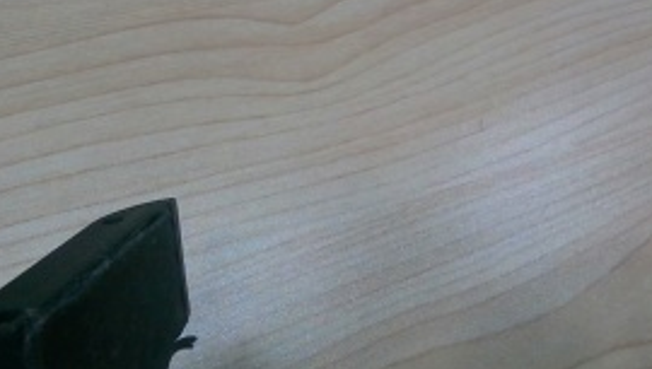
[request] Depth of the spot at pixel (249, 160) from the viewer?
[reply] It's about 5.5 inches away.
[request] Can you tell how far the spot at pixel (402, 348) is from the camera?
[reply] I'd say 4.3 inches.
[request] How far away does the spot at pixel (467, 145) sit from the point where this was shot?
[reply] Roughly 5.5 inches from the viewpoint.
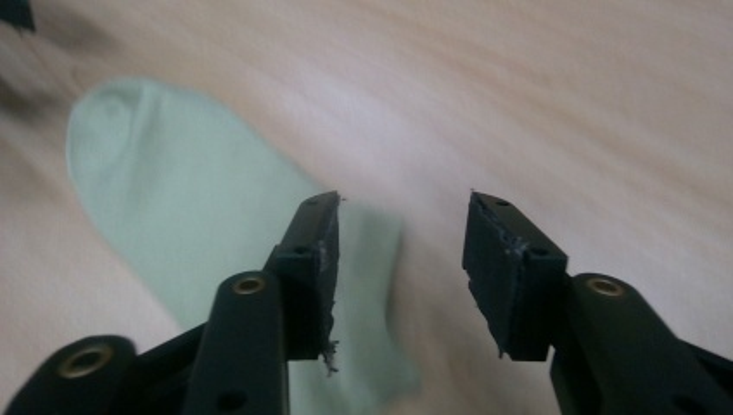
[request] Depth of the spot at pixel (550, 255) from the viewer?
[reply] It's about 2.8 inches away.
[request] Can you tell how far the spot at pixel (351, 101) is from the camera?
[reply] I'd say 7.1 inches.
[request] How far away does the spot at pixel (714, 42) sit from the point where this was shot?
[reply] Roughly 7.2 inches from the viewpoint.
